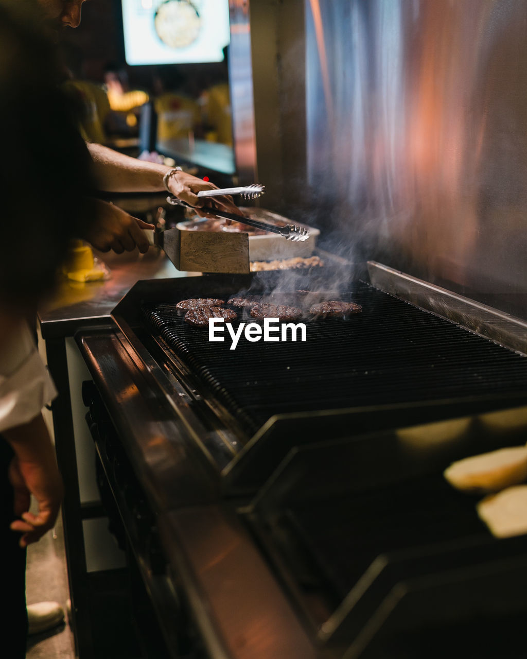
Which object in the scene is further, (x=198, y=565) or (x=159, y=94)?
(x=159, y=94)

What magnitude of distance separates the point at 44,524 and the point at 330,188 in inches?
80.4

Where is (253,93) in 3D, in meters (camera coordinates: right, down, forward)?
(-0.05, -1.15, 3.15)

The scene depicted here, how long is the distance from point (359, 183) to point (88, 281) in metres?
1.16

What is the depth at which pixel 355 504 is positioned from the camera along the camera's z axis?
902 millimetres

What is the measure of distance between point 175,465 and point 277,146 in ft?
8.13

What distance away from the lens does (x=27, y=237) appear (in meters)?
0.98

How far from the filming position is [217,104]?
27.1 ft

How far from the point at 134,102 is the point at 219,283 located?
24.3 ft

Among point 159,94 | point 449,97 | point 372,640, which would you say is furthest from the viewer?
point 159,94

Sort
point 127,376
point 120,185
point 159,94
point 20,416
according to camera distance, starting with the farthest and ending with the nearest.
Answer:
1. point 159,94
2. point 120,185
3. point 127,376
4. point 20,416

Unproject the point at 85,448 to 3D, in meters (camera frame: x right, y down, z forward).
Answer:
(-0.58, 0.39, 2.09)

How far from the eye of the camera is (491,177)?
5.98ft

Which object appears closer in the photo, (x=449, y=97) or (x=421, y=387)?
(x=421, y=387)

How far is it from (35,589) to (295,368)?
185cm

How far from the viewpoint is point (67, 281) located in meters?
2.43

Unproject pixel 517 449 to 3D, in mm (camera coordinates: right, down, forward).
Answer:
(384, 180, 971)

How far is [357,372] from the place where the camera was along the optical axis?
54.0 inches

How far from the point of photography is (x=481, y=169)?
6.11ft

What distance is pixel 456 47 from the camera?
191 centimetres

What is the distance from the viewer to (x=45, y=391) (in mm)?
1180

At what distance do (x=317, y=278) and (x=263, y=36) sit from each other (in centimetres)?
150

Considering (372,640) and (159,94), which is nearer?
(372,640)
